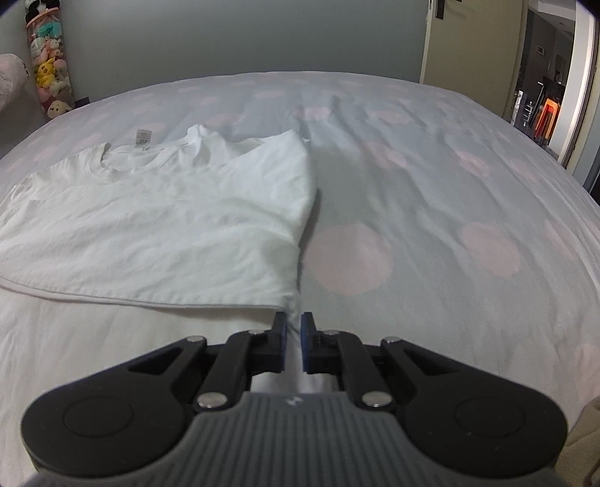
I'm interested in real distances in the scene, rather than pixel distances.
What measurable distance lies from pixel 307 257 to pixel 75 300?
0.199m

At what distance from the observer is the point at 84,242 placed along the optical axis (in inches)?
8.82

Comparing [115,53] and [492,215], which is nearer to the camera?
[492,215]

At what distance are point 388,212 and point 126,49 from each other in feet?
6.153

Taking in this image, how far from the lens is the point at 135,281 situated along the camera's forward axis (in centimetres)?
19.6

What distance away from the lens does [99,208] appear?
10.36 inches

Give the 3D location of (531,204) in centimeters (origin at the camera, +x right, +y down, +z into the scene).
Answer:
(33.8, -6.6, 28.8)

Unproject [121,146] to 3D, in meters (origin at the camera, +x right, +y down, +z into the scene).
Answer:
(-0.296, -0.179, 0.388)

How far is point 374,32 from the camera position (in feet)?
3.753

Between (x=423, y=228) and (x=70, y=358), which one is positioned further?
(x=423, y=228)

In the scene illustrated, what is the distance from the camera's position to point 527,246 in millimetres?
231

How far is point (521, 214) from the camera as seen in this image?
27.0 centimetres

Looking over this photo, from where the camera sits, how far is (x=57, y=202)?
277 millimetres

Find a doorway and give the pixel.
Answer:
(544, 93)

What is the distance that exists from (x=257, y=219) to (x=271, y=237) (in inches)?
1.10

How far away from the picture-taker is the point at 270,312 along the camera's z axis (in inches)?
7.19

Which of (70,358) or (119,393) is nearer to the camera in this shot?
(119,393)

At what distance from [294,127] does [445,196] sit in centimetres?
24.2
